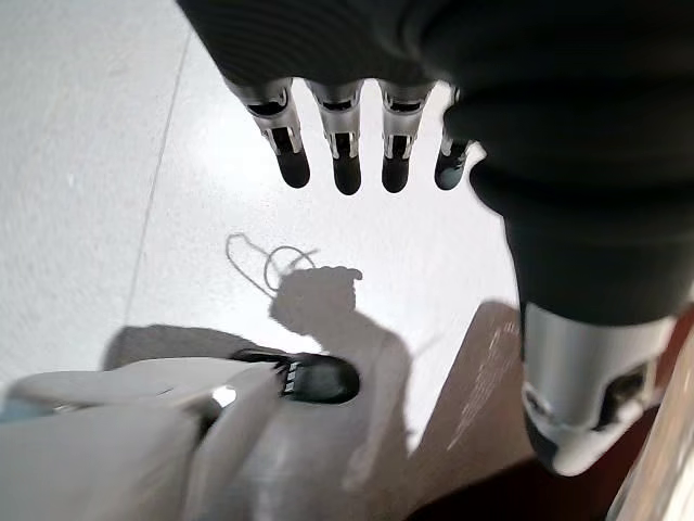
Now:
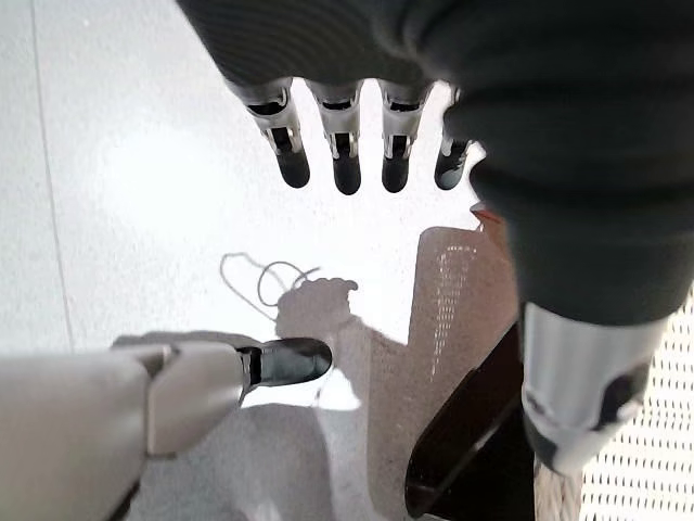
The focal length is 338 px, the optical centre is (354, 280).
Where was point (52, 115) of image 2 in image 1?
[186, 80]
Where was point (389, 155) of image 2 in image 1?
on the gripper
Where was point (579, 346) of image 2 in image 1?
on the gripper
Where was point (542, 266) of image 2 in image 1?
on the gripper
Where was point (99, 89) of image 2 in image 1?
hidden
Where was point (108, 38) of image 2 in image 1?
hidden
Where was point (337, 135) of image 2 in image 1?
on the gripper
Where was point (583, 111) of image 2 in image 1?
on the gripper
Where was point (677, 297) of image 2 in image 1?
on the gripper
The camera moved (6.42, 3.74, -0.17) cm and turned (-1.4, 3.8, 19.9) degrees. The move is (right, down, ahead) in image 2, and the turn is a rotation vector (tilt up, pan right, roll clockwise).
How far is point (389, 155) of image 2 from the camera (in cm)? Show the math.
In image 1: it moves with the camera, so can't triangulate
Estimated depth: about 18.1 cm
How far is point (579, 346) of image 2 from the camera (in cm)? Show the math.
In image 1: it moves with the camera, so can't triangulate
Estimated depth: about 7.1 cm
